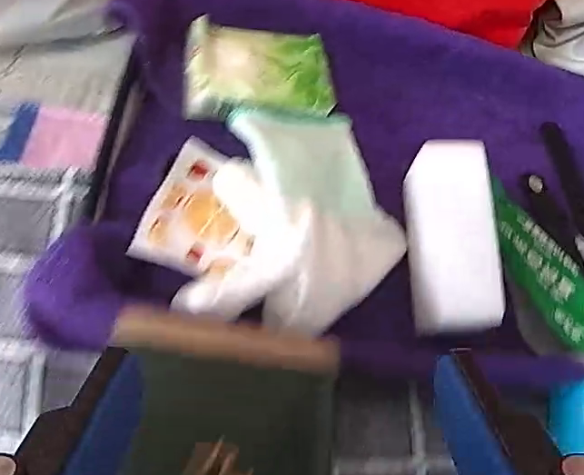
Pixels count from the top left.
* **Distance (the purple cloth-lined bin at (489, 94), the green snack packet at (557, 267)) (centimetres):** 13.0
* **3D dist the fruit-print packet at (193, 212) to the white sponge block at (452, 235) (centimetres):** 11.3
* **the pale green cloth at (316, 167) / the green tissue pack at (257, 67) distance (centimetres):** 6.5
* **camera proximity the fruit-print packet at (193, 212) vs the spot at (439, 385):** spot at (439, 385)
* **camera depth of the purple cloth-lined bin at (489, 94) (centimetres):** 34.4
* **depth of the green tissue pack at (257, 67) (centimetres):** 27.4
